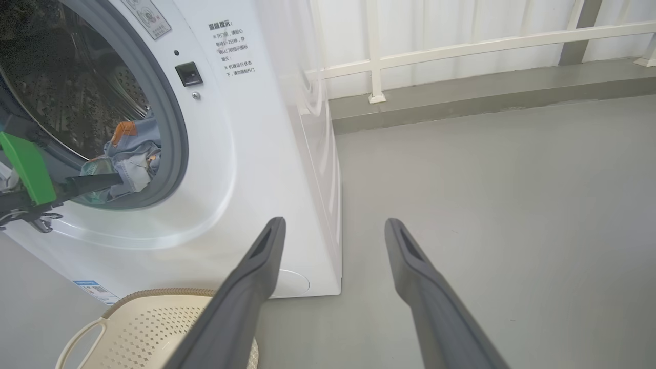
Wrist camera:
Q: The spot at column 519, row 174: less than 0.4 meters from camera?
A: no
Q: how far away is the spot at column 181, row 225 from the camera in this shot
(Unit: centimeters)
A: 39.3 centimeters
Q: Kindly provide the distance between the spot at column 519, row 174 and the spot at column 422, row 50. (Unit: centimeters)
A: 53.7 centimeters
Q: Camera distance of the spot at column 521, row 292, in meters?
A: 0.424 meters
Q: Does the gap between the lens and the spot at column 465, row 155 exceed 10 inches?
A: yes
